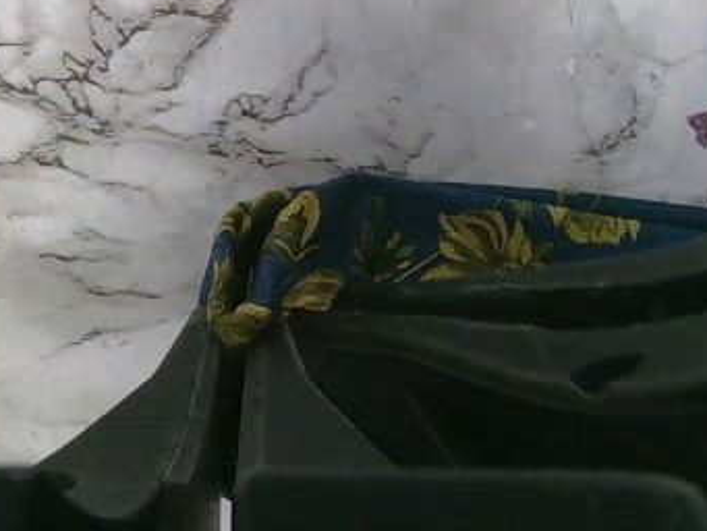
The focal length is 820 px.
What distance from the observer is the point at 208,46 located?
17.6cm

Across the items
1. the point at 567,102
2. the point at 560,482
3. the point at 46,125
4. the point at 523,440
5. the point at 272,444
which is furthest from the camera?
the point at 567,102

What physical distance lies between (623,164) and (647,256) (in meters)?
0.075

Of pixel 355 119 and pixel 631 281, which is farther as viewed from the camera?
pixel 355 119

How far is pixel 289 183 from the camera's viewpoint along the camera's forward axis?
0.622ft

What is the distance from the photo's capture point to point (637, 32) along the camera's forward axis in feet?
0.645

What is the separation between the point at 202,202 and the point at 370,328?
6.1cm

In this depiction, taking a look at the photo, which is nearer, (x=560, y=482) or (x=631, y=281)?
(x=560, y=482)

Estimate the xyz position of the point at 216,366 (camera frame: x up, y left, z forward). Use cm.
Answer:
(-1.4, 1.9, 11.4)

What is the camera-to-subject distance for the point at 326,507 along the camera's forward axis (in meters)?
0.034

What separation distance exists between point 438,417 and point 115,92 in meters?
0.099

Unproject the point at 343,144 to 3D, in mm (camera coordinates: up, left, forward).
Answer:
(28, 3, 190)

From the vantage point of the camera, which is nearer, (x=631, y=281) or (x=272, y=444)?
(x=272, y=444)

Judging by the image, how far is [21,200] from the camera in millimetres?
177

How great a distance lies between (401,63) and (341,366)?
7.6 centimetres

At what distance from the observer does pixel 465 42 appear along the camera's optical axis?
0.618 feet

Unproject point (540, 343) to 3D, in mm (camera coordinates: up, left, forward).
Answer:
(-11, -27, 123)

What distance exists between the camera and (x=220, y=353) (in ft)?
0.397

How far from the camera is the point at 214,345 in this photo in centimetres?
12.2

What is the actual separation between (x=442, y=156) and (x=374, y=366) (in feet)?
0.233

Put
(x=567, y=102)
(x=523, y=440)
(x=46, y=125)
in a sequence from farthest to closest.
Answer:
(x=567, y=102) > (x=46, y=125) > (x=523, y=440)

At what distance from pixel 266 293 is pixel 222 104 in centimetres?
6.1

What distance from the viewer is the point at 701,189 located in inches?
8.40
